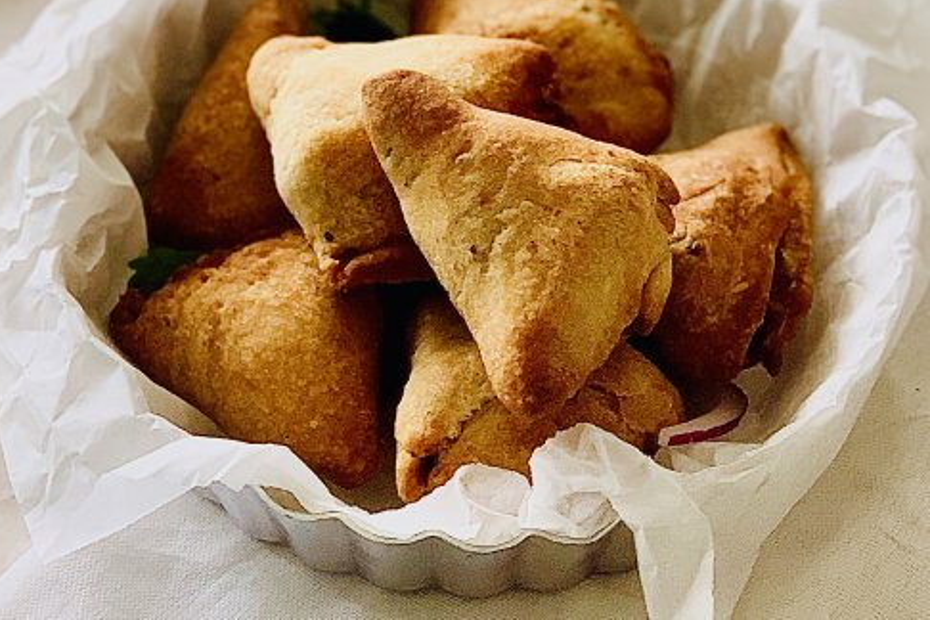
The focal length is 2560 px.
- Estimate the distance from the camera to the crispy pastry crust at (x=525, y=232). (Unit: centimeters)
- Approx. 56.8 cm.
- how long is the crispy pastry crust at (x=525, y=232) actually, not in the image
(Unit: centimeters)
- Approx. 7.8 cm.
